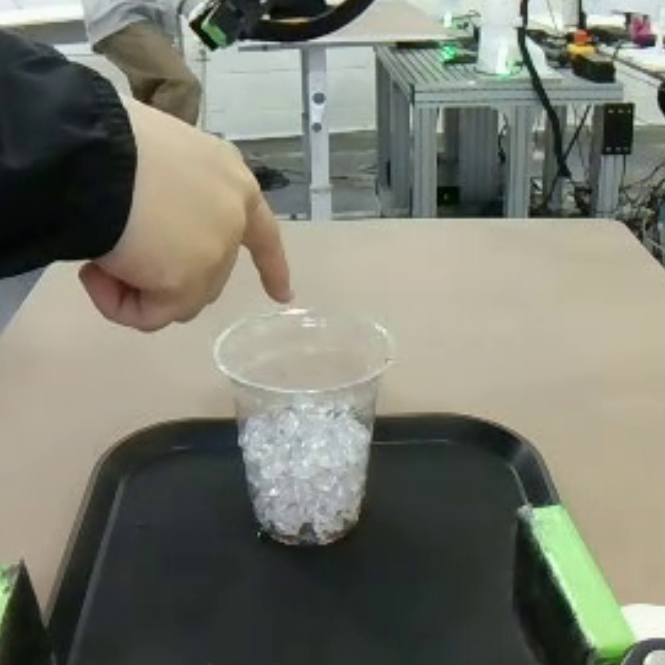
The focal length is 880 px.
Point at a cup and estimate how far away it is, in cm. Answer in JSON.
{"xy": [305, 425], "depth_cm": 42.0}
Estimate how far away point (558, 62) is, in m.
2.428
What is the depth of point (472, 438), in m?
0.541
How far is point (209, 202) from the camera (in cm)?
35.5
